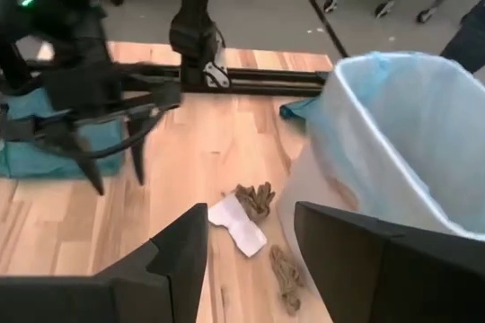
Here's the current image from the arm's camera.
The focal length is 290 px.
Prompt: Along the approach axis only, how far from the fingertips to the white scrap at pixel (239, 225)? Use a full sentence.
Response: To be level with the white scrap at pixel (239, 225), the gripper must still advance 0.330 m.

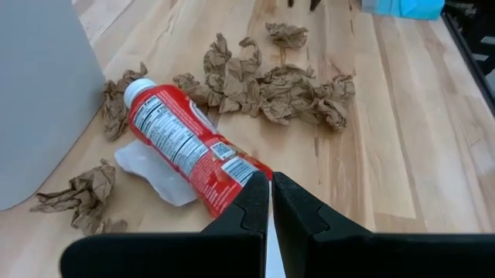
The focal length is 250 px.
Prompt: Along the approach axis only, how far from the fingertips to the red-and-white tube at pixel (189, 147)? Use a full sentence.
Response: To be level with the red-and-white tube at pixel (189, 147), the gripper must still advance 0.101 m.

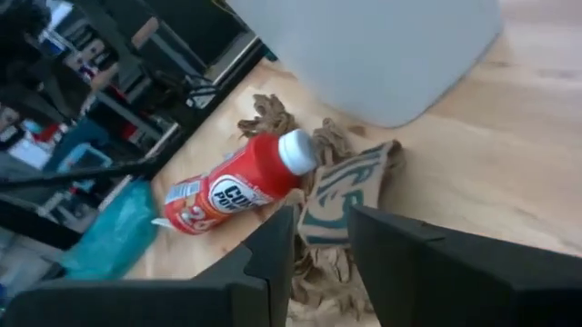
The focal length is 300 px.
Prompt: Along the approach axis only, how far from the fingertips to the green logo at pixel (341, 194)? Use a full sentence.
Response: To be level with the green logo at pixel (341, 194), the gripper must still advance 0.077 m.

